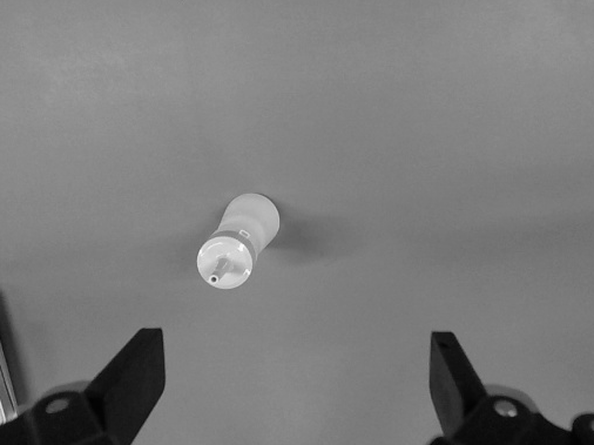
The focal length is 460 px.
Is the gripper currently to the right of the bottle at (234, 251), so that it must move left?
Yes.

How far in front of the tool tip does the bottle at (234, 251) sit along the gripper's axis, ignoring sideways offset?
~257 mm.

